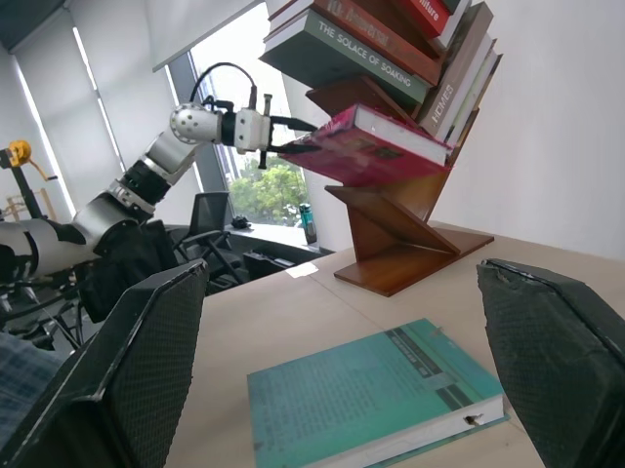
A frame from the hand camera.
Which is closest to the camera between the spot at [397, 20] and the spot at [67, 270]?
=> spot at [67, 270]
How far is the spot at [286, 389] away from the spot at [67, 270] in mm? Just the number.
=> 323
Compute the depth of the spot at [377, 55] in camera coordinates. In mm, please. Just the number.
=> 549
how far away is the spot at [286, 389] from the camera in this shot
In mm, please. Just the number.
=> 431
